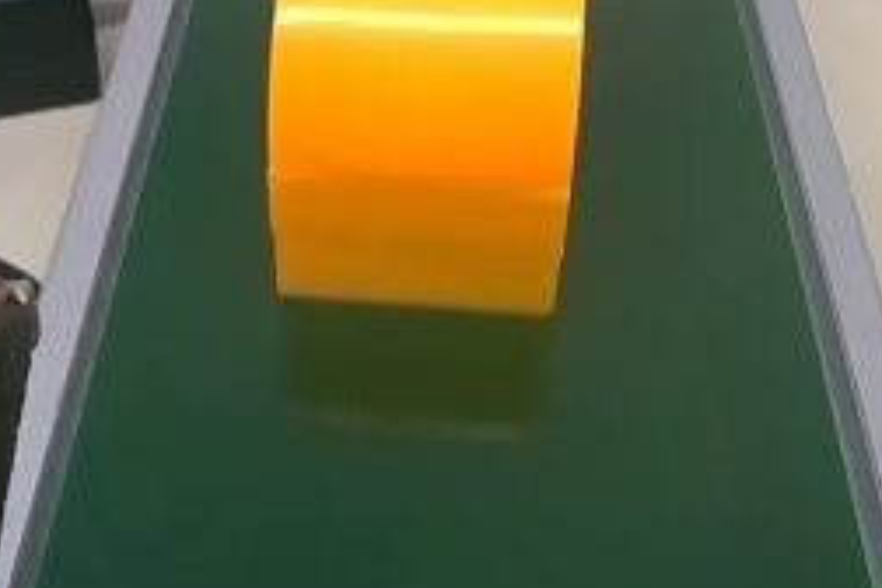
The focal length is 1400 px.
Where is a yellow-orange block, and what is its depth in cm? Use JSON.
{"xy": [428, 50], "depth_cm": 12.9}
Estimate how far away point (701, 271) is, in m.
0.162
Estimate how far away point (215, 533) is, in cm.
13.2
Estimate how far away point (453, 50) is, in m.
0.129
